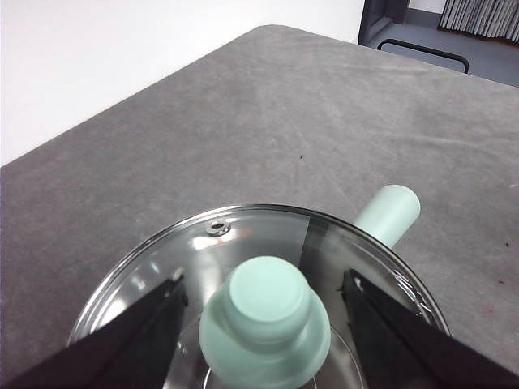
[INFO] side offset from the jaws to the lid near (206, 245) (centimetres): 3 left
[INFO] the lid near (206, 245) depth along approach from fingertips (centimetres): 8
